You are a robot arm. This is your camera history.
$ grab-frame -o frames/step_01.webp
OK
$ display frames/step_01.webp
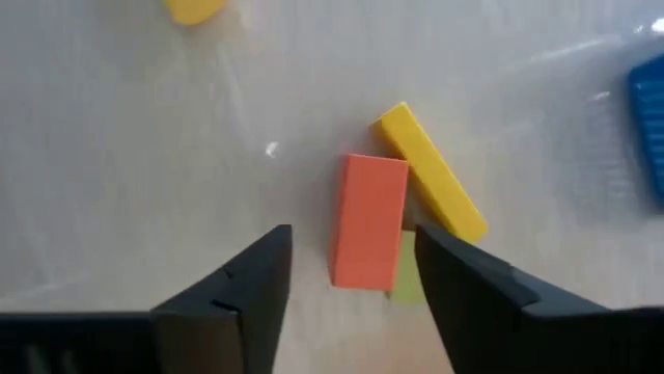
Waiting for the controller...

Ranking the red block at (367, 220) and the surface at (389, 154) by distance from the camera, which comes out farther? surface at (389, 154)
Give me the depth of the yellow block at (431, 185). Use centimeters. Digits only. 16
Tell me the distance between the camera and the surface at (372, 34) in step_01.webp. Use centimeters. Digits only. 18
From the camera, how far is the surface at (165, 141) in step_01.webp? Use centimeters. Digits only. 17
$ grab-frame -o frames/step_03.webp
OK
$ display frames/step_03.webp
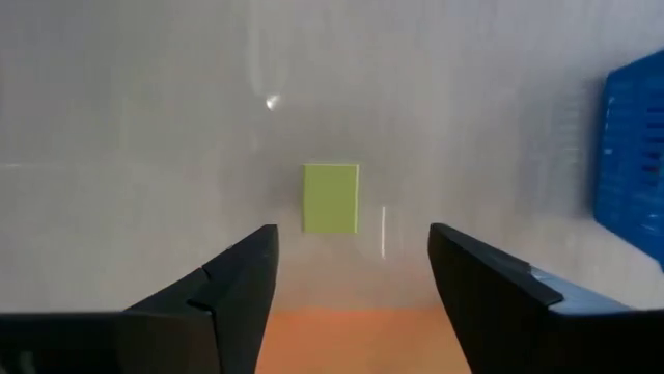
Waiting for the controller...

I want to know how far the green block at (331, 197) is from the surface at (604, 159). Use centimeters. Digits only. 16
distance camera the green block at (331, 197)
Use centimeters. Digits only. 18
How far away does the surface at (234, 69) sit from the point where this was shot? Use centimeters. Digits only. 18
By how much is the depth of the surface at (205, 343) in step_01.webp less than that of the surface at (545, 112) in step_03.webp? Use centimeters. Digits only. 15
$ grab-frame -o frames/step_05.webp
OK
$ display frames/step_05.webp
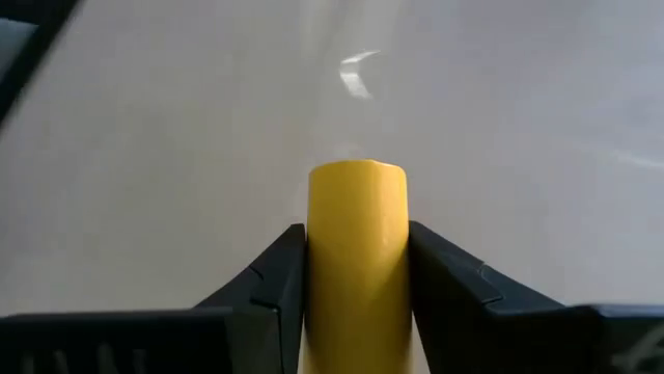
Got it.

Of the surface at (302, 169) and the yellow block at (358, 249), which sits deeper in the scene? surface at (302, 169)
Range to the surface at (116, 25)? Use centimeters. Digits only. 17
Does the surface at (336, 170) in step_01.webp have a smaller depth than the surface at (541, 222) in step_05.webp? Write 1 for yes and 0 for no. 0
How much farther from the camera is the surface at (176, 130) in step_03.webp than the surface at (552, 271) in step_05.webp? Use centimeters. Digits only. 4
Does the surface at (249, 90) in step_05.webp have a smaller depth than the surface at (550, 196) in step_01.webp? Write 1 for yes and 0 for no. 1
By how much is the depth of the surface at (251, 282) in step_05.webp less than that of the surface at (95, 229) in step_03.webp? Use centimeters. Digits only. 12
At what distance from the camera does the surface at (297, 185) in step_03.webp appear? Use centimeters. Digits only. 19
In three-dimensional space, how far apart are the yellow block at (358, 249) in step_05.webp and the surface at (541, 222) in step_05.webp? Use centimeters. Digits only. 11
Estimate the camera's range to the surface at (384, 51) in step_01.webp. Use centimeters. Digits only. 18
